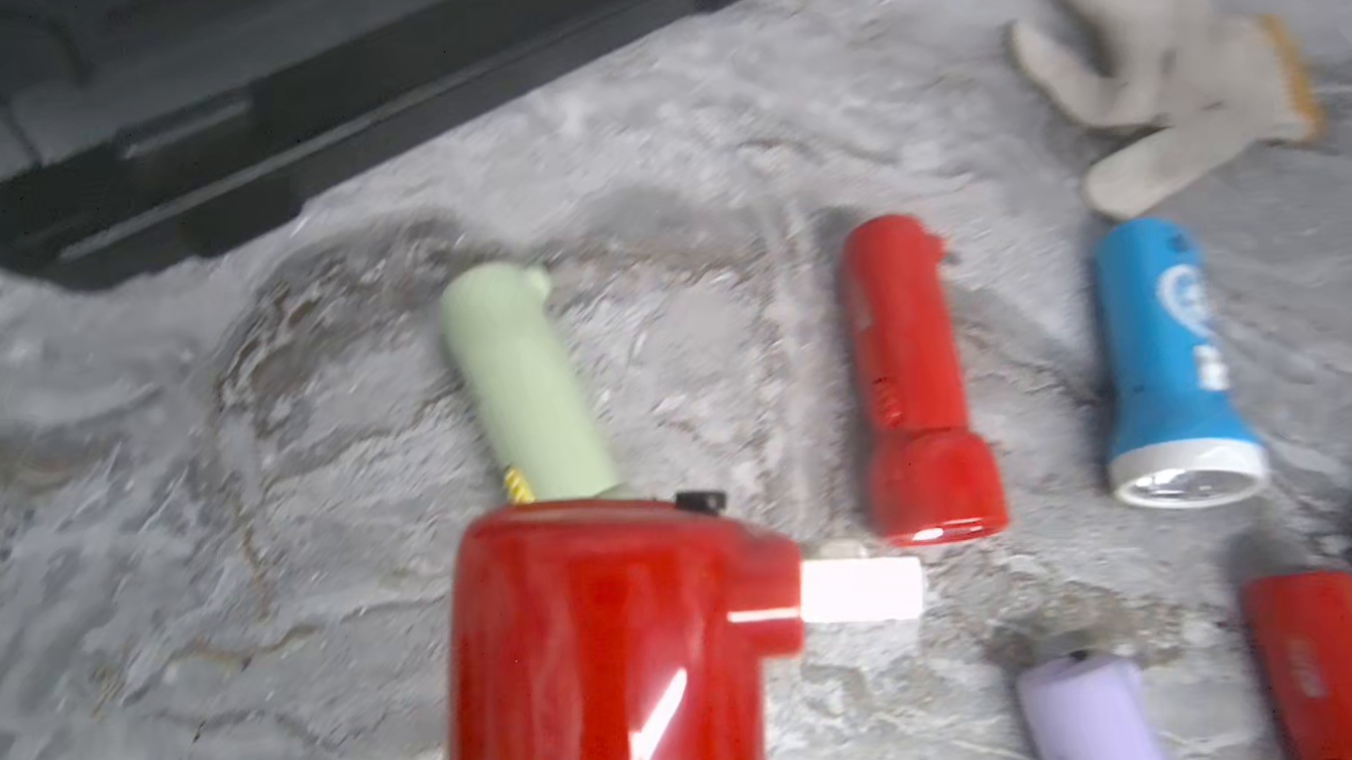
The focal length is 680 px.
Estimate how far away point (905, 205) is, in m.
0.311
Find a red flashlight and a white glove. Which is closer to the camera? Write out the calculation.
Red flashlight: at (933, 468), depth ≈ 23.9 cm
White glove: at (1209, 77), depth ≈ 34.3 cm
Compare the depths: 23.9 < 34.3
Closer: red flashlight
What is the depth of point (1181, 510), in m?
0.297
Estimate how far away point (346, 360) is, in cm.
24.8
